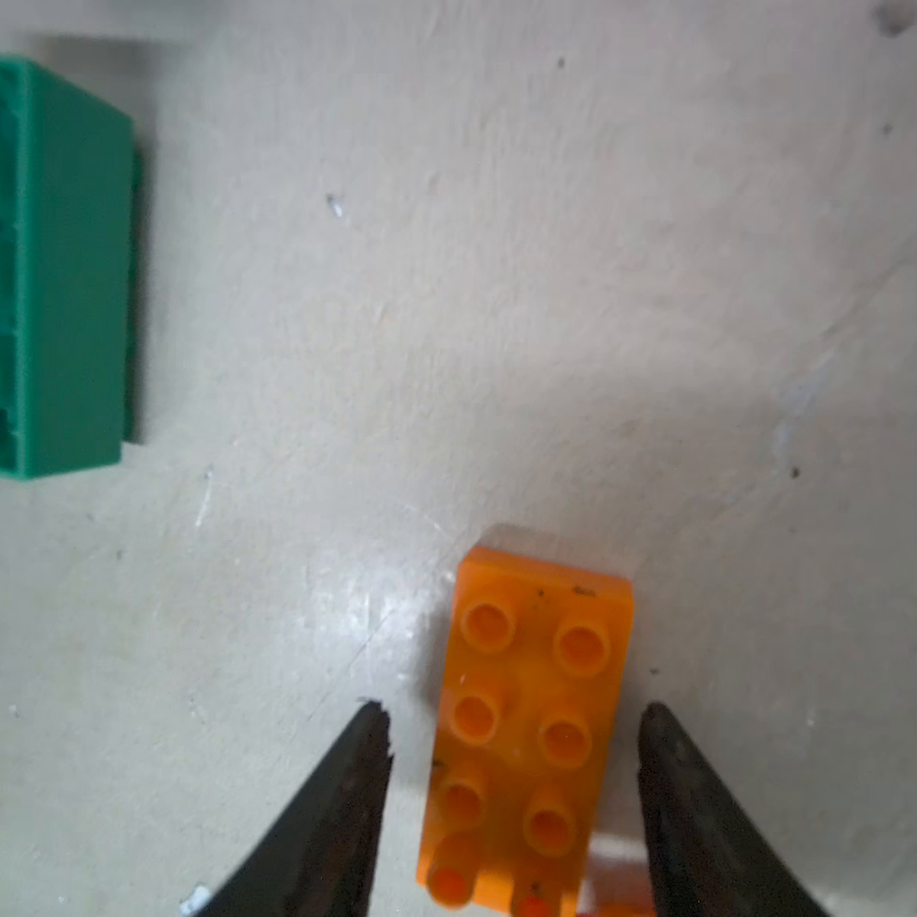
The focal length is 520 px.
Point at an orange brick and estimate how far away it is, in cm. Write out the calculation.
Position in the image: (540, 619)
Edge pixels: (439, 723), (607, 748)
Size in the image = sqrt((607 - 439)**2 + (748 - 723)**2) = 170 px
Physical size ~ 3.1 cm
Depth = focal length * physical size / size in the image = 520 * 3.1 / 170 = 9.5 cm
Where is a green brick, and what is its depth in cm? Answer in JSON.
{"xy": [0, 154], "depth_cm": 8.5}
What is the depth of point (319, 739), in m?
0.11
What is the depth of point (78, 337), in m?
0.09
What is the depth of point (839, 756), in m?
0.09
